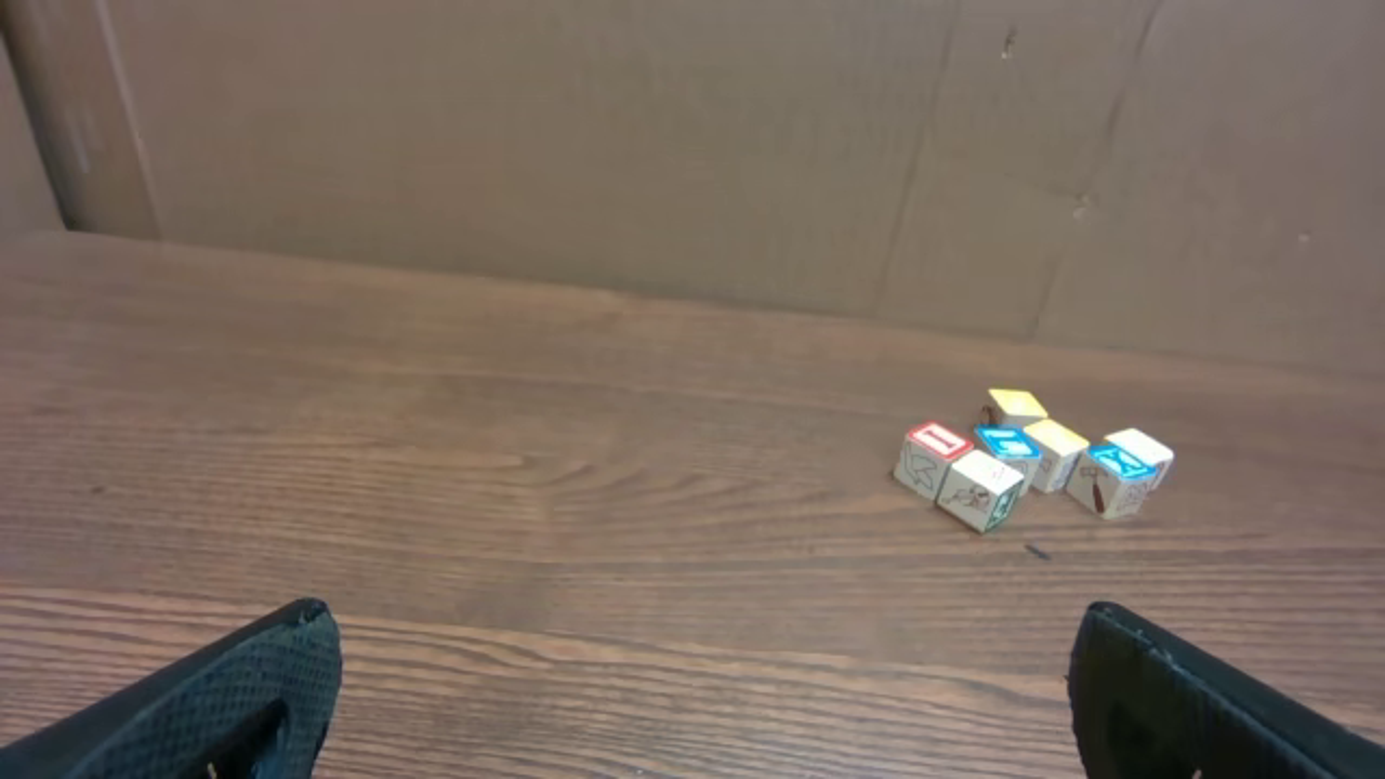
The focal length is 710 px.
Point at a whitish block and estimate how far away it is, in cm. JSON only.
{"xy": [979, 496], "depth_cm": 37.7}
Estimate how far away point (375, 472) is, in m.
0.376
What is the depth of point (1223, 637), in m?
0.340
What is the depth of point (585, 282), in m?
0.615
